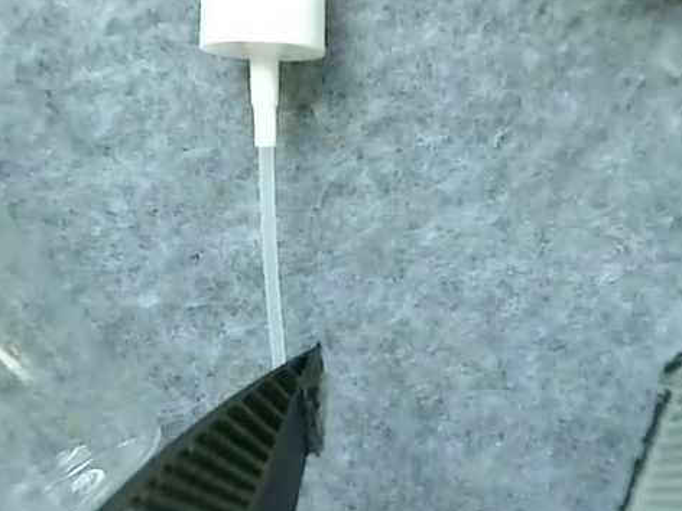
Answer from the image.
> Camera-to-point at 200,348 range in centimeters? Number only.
14.8
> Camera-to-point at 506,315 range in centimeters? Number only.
13.9
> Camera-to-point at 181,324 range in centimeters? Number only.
14.7
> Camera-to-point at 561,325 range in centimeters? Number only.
13.8
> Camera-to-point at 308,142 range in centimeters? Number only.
13.6
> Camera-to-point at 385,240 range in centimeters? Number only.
13.8
